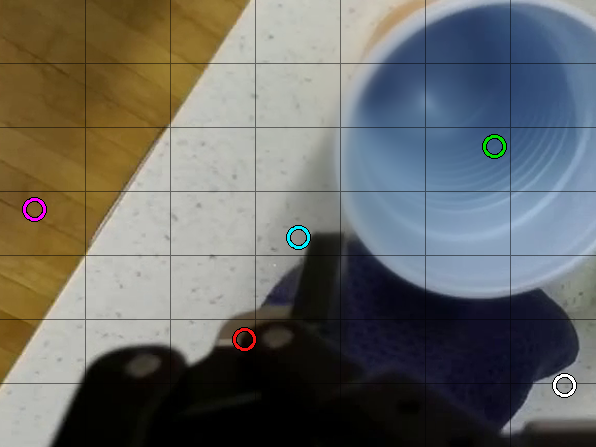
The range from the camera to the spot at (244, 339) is 4.7 inches.
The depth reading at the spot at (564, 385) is 15.4 inches.
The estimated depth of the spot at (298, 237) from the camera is 13.9 inches.
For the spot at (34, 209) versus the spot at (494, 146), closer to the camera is the spot at (494, 146).
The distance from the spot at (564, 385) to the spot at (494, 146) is 6.4 inches.
